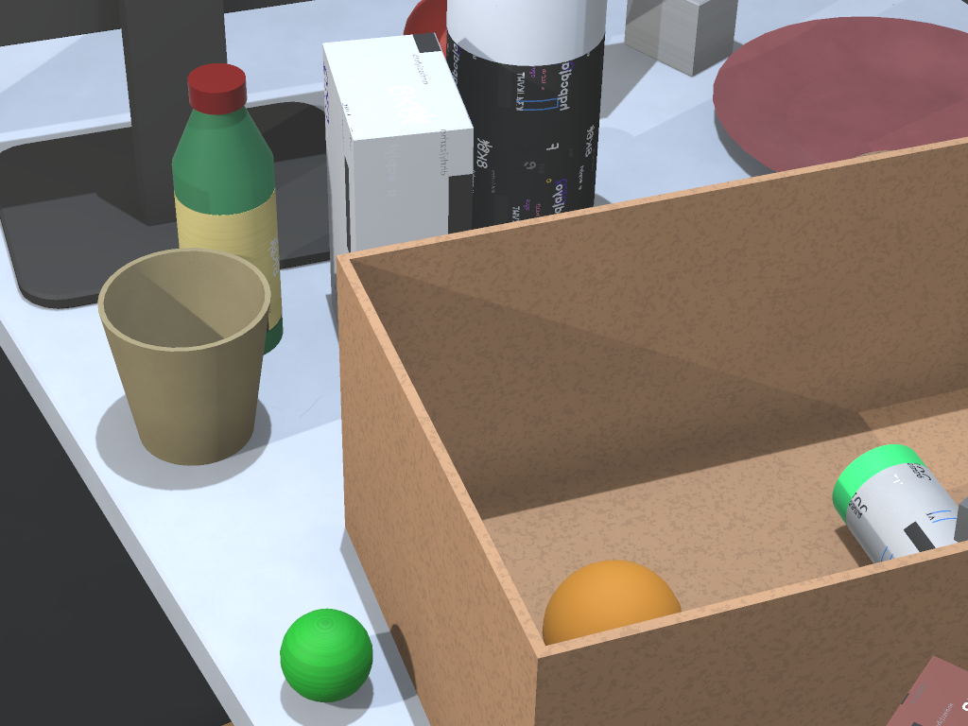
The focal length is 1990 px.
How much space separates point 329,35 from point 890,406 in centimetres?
51.9

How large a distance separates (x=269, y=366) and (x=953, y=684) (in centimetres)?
50.0

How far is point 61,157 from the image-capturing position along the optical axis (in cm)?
125.4

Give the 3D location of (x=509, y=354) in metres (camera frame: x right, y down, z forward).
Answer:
(0.012, -0.004, 0.973)

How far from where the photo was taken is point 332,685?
0.90 meters

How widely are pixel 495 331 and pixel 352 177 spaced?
0.11 metres

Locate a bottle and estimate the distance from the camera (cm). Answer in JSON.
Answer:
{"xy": [228, 181], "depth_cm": 104.0}

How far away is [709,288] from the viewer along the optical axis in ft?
3.25

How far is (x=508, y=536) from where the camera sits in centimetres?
100.5

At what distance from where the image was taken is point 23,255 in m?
1.17

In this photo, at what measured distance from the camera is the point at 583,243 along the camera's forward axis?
0.95 m

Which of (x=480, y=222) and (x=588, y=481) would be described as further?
(x=480, y=222)

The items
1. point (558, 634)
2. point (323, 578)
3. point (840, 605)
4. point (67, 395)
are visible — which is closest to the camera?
point (840, 605)

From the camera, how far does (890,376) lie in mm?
1077

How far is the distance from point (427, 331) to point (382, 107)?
0.13 metres

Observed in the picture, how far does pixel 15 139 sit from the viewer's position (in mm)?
1287

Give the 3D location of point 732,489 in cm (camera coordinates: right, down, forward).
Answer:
(12.9, 6.6, 103.6)

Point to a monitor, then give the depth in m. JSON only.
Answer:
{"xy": [96, 177], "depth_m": 1.237}
